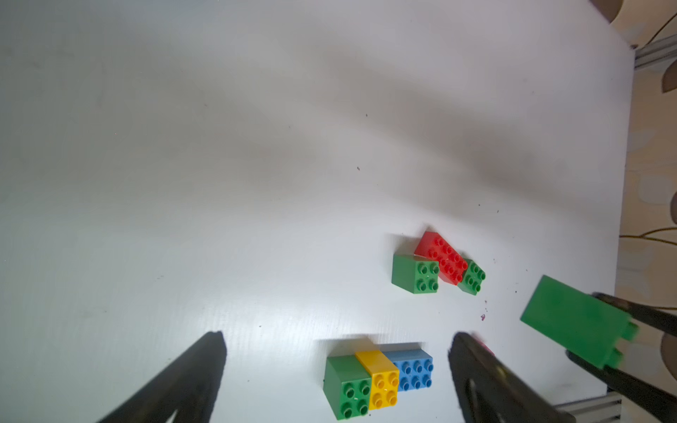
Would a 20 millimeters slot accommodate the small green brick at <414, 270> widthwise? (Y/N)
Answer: N
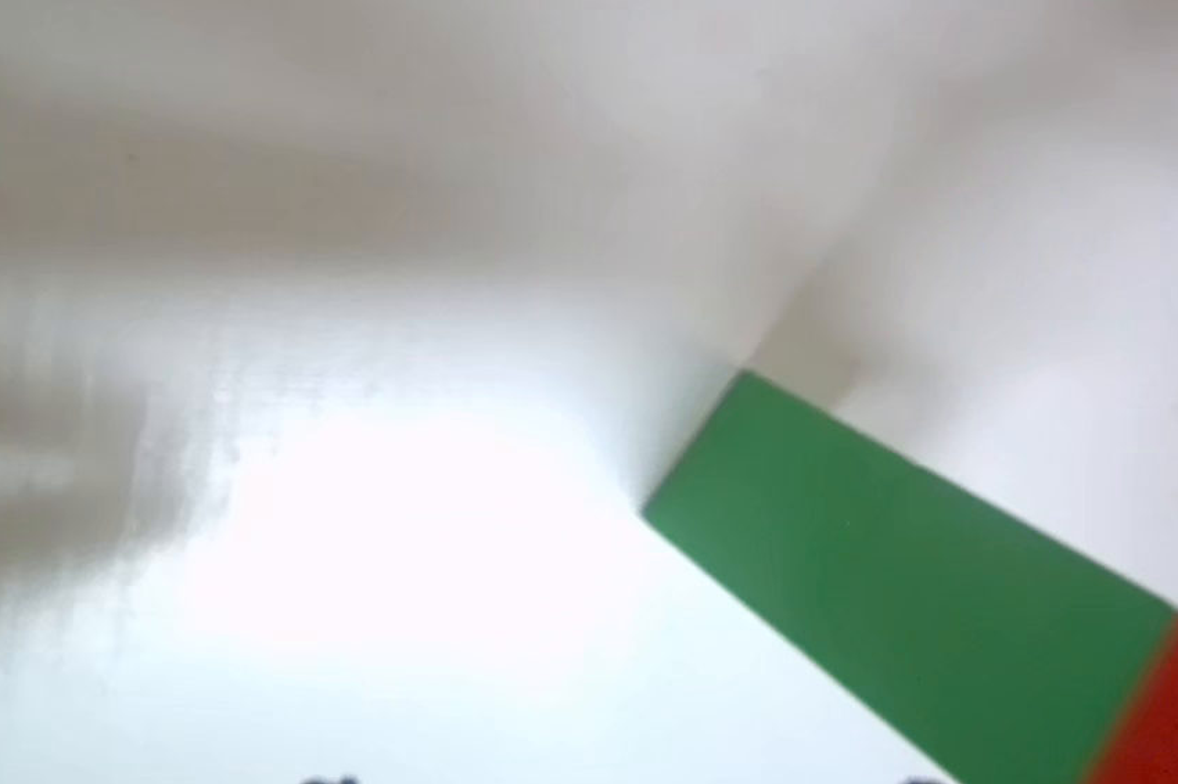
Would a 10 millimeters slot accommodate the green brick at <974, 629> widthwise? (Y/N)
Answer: N
